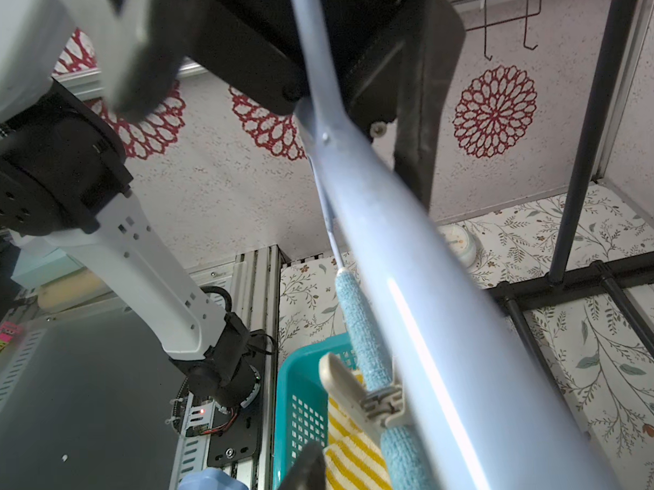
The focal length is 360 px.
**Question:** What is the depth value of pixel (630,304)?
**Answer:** 18.2 in

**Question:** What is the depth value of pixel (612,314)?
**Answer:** 19.0 in

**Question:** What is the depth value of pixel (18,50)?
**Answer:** 10.6 in

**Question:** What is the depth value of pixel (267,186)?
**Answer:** 29.1 in

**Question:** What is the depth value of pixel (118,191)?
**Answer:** 15.5 in

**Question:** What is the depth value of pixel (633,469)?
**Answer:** 14.0 in

